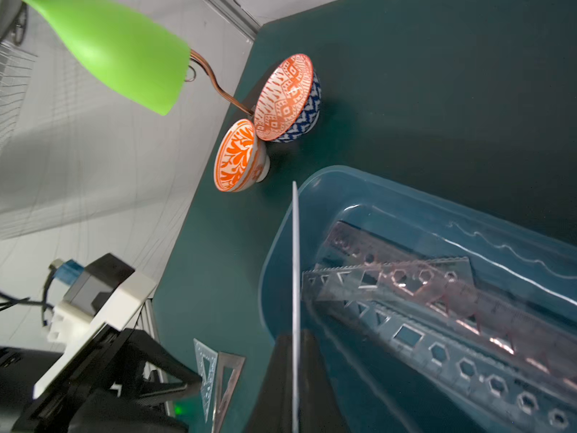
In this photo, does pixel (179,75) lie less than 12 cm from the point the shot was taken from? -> No.
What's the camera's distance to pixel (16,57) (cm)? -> Estimated at 38.8 cm.
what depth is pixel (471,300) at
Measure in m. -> It's roughly 0.181 m from the lens.
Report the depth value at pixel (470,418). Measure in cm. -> About 16.9 cm from the camera.
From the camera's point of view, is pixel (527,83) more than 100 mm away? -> Yes.
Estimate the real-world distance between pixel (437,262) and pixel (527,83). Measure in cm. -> approx 15.1 cm
